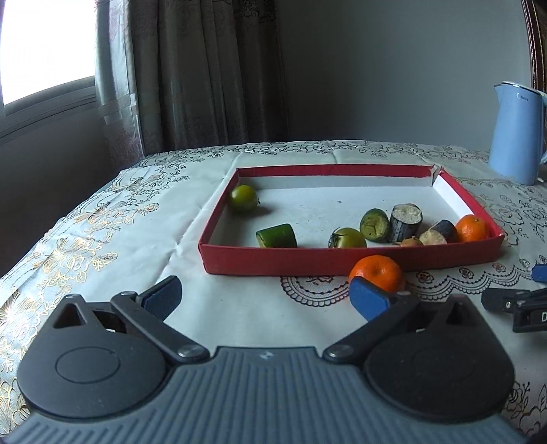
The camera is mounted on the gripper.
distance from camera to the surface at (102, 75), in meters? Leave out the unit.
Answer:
0.565
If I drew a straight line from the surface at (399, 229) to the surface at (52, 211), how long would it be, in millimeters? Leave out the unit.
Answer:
863
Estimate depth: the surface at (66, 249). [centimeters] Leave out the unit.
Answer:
27.2
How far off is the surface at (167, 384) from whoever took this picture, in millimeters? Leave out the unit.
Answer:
46
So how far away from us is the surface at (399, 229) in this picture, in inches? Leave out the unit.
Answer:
9.0
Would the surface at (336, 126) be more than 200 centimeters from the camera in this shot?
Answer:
No
